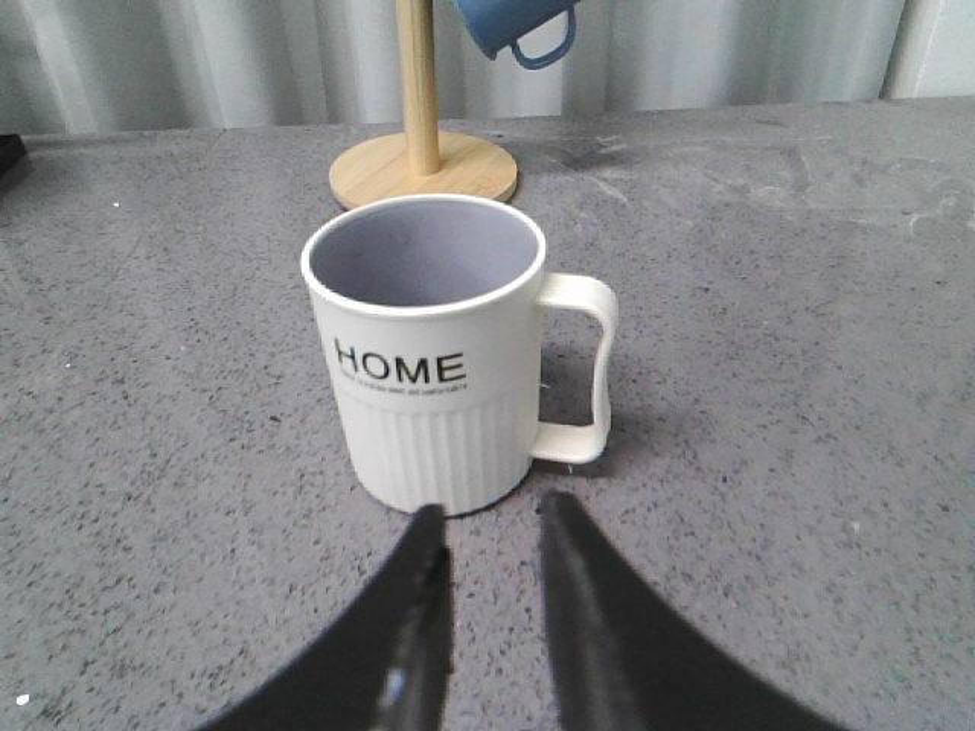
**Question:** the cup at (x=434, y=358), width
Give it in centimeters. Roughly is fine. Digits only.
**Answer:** 10

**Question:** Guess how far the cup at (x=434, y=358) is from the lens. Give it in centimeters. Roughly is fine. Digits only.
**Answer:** 22

